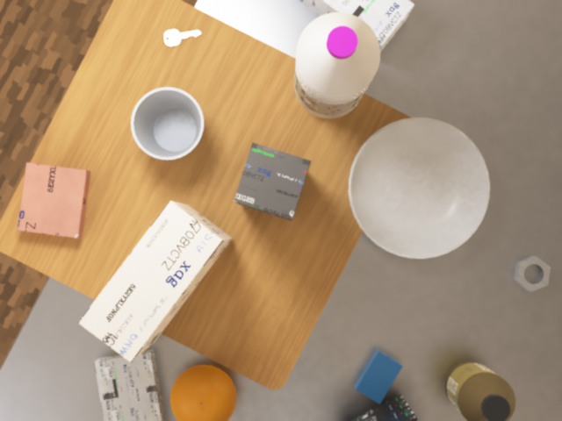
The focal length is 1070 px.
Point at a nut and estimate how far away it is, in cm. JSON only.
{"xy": [542, 278], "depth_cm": 133.2}
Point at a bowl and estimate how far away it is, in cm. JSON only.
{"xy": [419, 188], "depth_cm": 134.7}
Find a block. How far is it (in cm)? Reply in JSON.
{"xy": [378, 376], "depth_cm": 132.0}
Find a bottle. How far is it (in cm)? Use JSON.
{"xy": [479, 393], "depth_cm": 120.9}
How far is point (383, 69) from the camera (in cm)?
135.5
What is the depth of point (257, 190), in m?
1.141
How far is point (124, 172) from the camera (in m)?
1.353
